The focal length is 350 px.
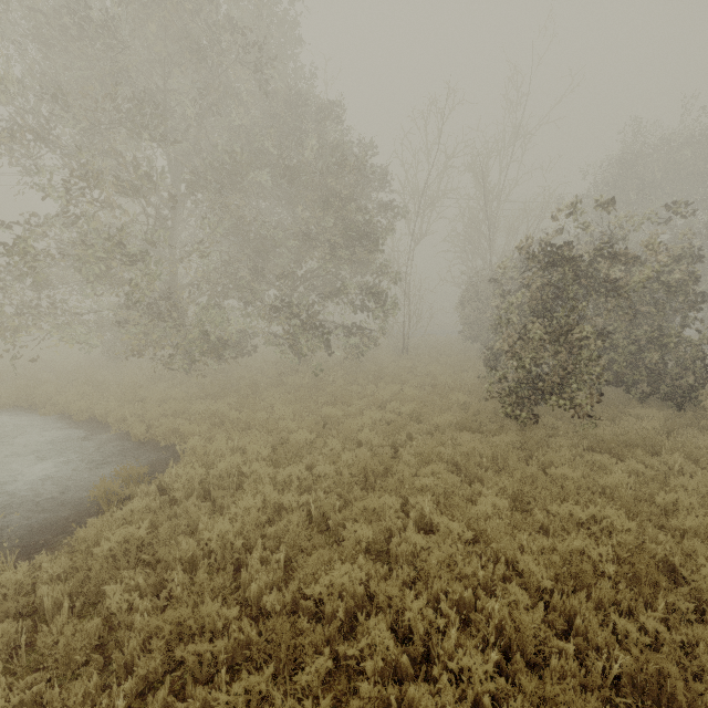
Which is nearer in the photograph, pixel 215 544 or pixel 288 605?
pixel 288 605

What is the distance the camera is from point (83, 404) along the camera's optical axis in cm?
1110

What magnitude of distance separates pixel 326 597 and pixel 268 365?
13.5 metres

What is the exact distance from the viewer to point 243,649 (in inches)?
149

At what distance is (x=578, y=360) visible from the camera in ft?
26.7

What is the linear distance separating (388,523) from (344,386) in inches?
316

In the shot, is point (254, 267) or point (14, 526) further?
point (254, 267)

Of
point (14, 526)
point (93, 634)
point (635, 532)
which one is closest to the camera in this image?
point (93, 634)

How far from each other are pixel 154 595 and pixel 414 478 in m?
4.31

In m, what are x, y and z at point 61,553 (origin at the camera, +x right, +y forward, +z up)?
(-4.31, 5.21, -2.94)

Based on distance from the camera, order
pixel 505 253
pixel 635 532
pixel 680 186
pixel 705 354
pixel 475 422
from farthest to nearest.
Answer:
pixel 680 186 > pixel 505 253 > pixel 705 354 > pixel 475 422 > pixel 635 532

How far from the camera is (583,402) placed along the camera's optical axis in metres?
8.09

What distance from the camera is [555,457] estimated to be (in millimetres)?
7504

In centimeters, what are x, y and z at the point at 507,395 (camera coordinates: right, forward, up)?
(395, 912, -107)

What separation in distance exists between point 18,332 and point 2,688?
1220 cm

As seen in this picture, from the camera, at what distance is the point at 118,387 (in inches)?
537

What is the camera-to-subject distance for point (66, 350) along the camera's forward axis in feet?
72.1

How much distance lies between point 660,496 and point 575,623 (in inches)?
139

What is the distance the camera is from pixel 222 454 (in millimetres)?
7887

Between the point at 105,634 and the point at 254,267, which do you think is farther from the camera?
the point at 254,267

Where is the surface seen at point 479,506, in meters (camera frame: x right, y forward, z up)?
(2.03, 5.71, -2.45)

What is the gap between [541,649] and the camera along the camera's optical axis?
3891 millimetres
